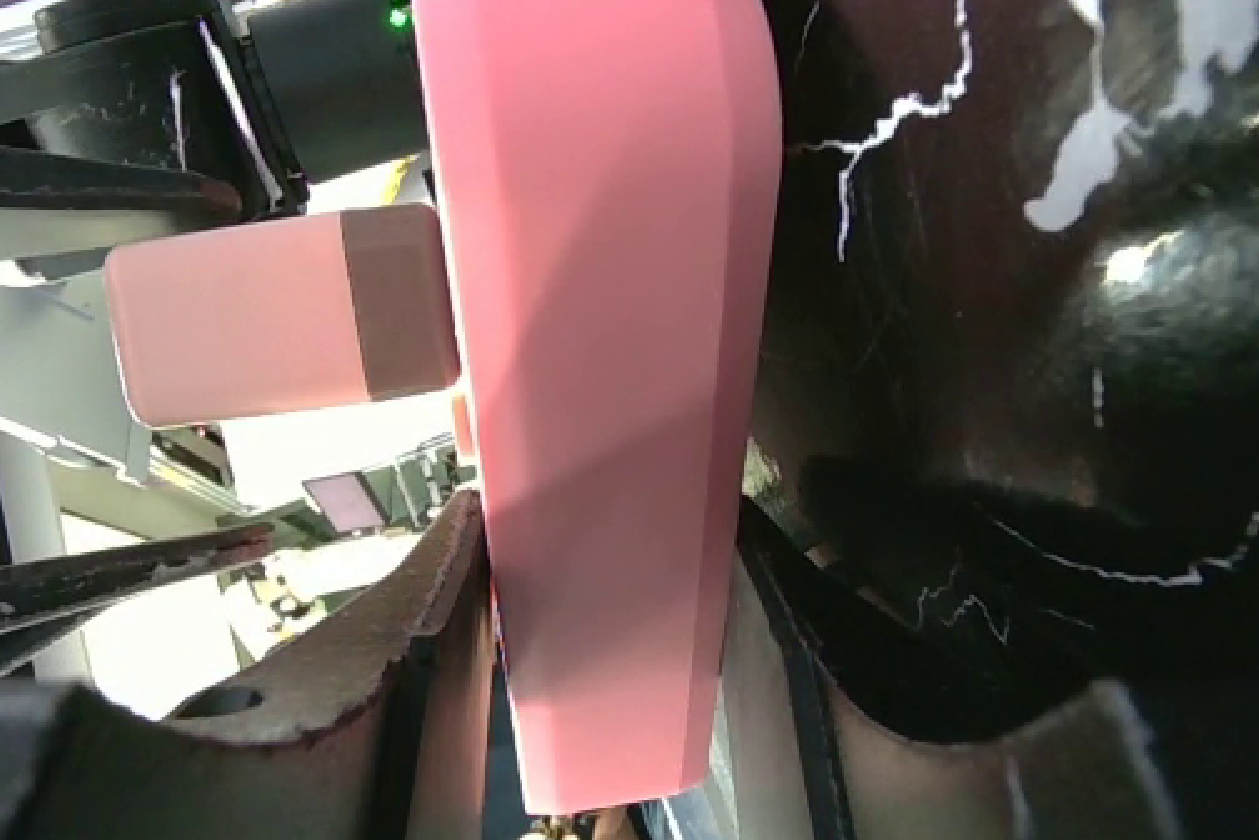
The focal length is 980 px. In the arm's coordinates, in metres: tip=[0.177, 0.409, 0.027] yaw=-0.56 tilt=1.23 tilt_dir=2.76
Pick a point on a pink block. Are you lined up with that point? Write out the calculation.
Pink block: pixel (600, 93)
Spot straight below the gripper: (749, 458)
Gap right in the image ≈ -0.002 m
Gap up in the image ≈ 0.080 m
Image right, in the arm's axes = (cos(yaw), sin(yaw)) = (cos(-0.56), sin(-0.56)) = (0.847, -0.531)
Image up, in the arm's axes = (-sin(yaw), cos(yaw)) = (0.531, 0.847)
Move = gap right * image right + gap up * image up = -0.002 * (0.847, -0.531) + 0.080 * (0.531, 0.847) = (0.041, 0.069) m
Target = tip + move = (0.177, 0.409) + (0.041, 0.069) = (0.218, 0.478) m
Length of the move = sqrt(0.041^2 + 0.069^2) = 0.080 m
Lined up (within 0.02 m)? 0.080 >= 0.02, so no
